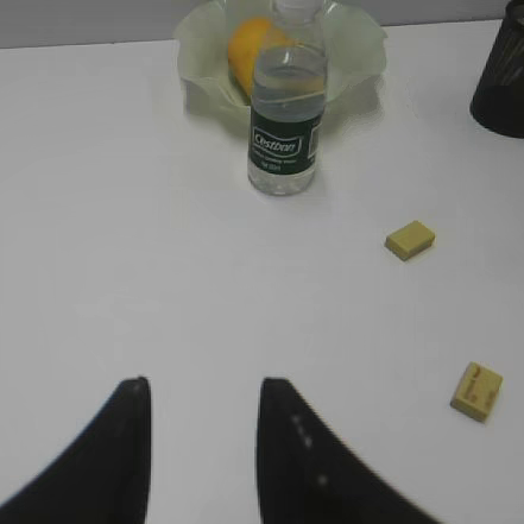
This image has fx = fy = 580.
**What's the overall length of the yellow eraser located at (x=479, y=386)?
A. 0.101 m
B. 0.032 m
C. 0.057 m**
B

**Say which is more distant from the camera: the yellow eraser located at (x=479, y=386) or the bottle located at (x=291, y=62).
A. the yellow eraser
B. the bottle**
B

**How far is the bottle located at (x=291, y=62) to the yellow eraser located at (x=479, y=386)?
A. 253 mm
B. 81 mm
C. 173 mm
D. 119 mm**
A

